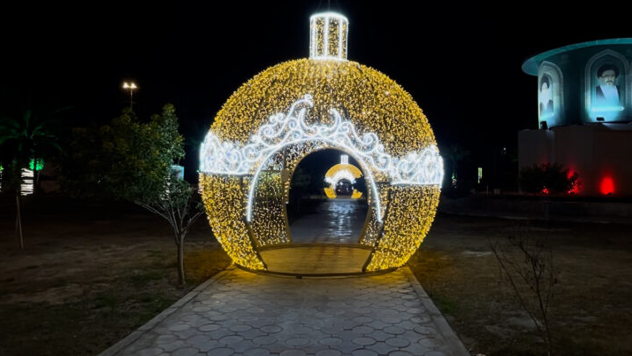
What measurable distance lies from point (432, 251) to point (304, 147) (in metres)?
4.14

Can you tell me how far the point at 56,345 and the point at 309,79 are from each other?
5.71 m

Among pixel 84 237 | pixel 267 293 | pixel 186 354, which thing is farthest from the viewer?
pixel 84 237

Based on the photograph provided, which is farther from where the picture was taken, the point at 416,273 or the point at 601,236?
the point at 601,236

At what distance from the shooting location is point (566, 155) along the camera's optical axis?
104 ft

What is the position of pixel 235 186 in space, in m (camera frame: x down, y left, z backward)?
(0.14, 1.45, -8.70)

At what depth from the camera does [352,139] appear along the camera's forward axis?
339 inches

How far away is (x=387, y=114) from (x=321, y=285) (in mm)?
3327

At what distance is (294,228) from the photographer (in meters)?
17.3

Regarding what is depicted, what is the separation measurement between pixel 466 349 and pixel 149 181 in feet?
18.2

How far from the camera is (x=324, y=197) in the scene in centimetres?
4105

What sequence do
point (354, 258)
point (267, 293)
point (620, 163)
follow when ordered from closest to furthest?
point (267, 293), point (354, 258), point (620, 163)

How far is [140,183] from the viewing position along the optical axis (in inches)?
312

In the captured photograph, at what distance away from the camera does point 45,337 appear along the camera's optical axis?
566 centimetres

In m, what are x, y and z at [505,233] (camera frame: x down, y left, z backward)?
(1.88, -6.46, -15.70)

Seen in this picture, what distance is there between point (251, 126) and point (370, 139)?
7.35ft

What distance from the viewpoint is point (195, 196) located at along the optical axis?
9.47 metres

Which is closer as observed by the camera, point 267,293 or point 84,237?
point 267,293

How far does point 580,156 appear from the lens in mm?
30626

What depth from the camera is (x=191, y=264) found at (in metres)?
10.3

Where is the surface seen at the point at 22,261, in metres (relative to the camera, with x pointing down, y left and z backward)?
(1.81, 6.40, -10.91)

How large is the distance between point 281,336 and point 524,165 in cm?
3347

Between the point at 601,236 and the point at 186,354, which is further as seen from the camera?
the point at 601,236
